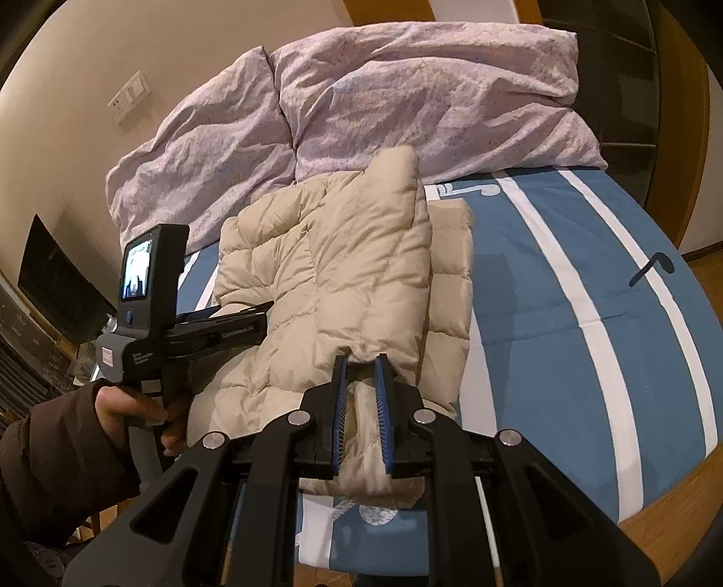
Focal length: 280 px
<question>Please compare point (596, 260) and point (159, 444) and say which is nearer to the camera.</question>
<answer>Point (159, 444).</answer>
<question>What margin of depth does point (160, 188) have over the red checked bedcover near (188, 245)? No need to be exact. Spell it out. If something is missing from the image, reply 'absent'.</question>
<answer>absent</answer>
<question>Where in the image can you see any pillows? If something is missing from the image, reply 'absent'.</question>
<answer>(407, 104)</answer>
<question>Where along the depth axis is the blue striped bedcover near (588, 294), counting from the camera? No need to be exact. Spell it out. If something is missing from the image, reply 'absent'.</question>
<answer>Twenty-two centimetres.</answer>
